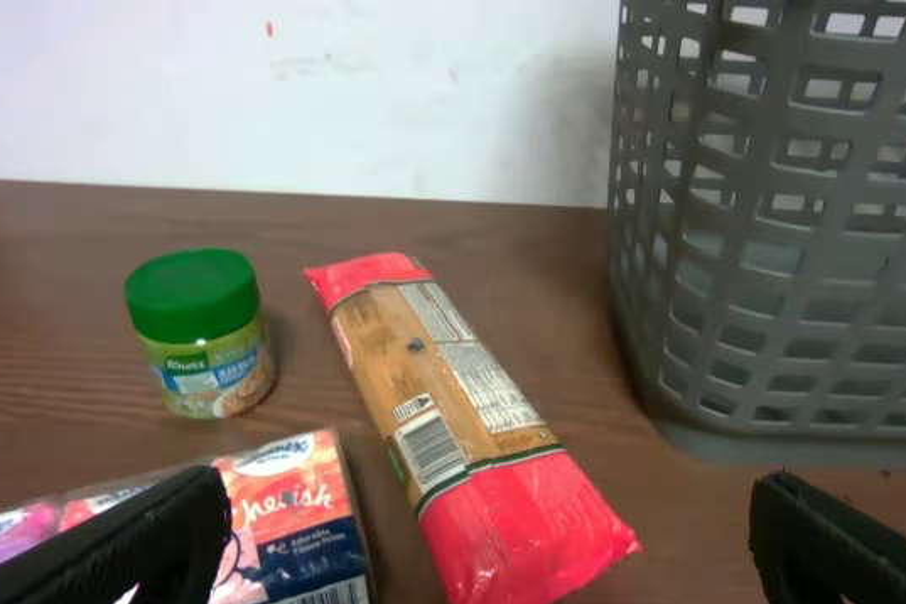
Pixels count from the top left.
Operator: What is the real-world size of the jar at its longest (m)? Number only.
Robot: 0.098
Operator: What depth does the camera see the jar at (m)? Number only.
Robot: 0.291
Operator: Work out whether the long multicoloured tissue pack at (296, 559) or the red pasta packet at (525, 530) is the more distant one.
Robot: red pasta packet
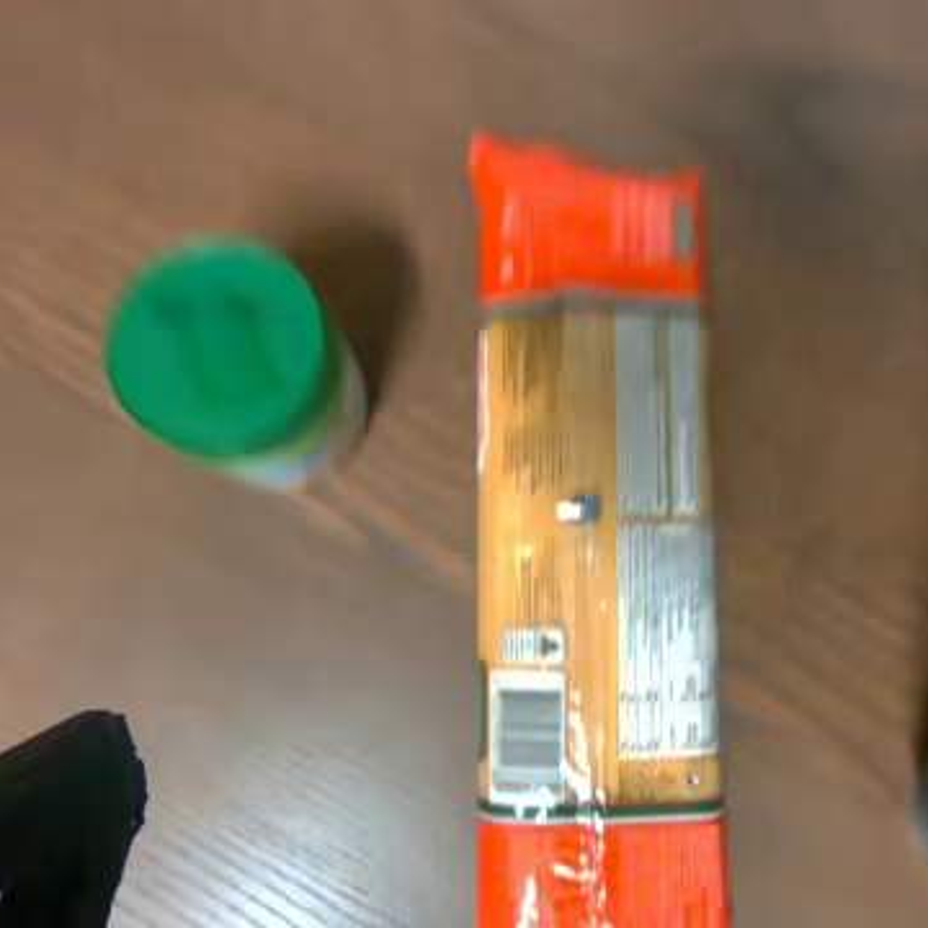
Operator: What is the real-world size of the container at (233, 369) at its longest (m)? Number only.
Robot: 0.089
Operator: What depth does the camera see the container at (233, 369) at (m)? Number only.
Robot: 0.249
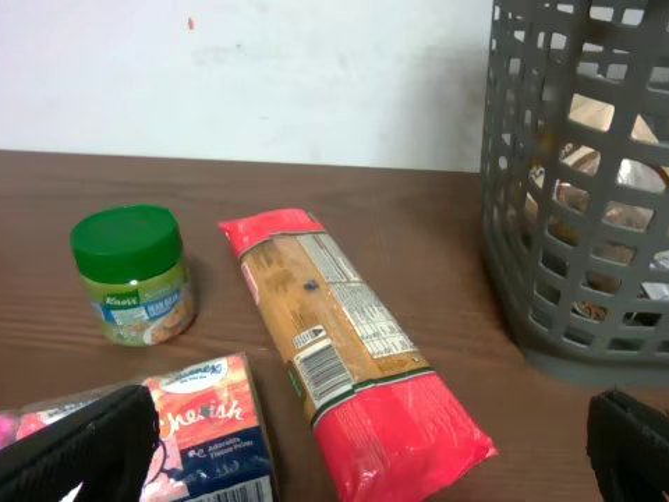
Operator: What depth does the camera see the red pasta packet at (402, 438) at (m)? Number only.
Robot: 0.239
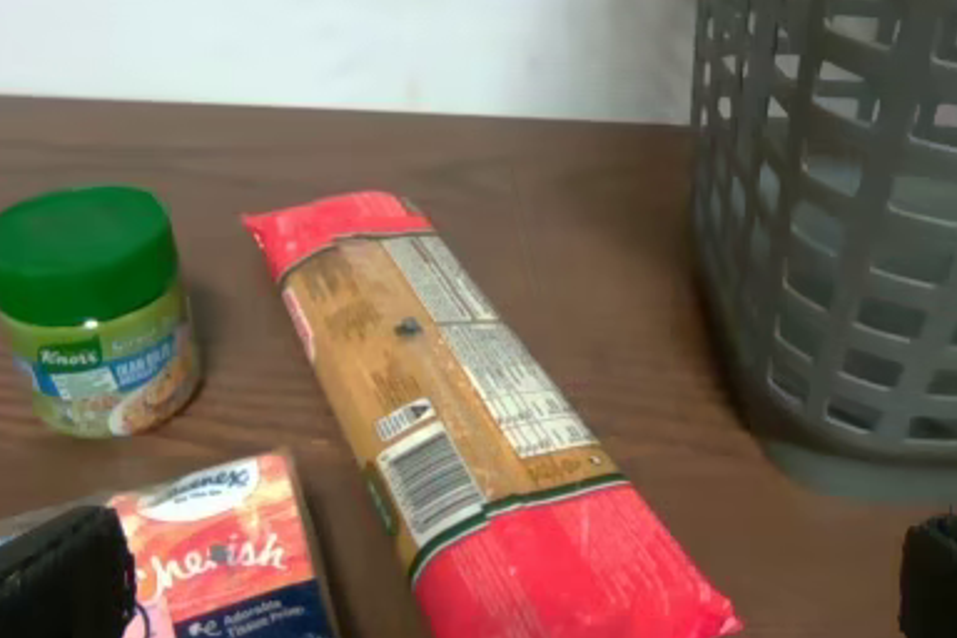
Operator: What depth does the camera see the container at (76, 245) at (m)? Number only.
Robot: 0.291
